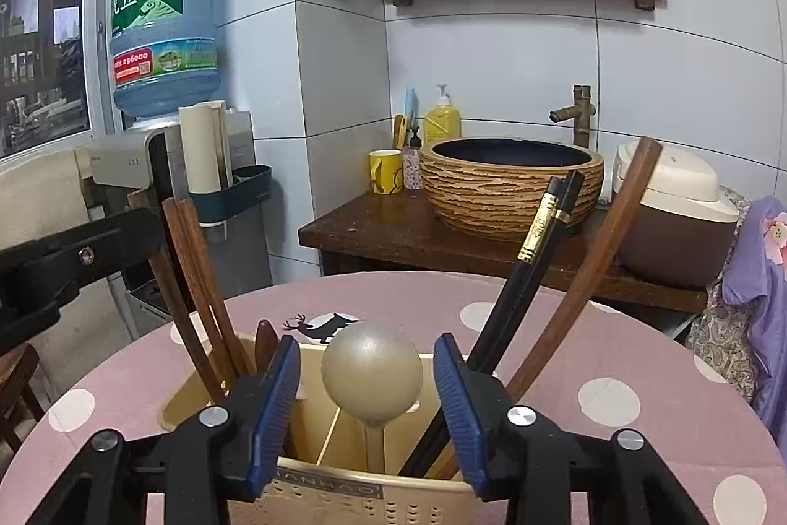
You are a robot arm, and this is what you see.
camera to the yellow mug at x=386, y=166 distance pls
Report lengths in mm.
Approx. 946 millimeters
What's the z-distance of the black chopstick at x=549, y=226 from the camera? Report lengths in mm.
Approx. 148 millimeters
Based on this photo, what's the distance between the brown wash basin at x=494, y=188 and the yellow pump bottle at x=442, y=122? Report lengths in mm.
Approx. 423 millimeters
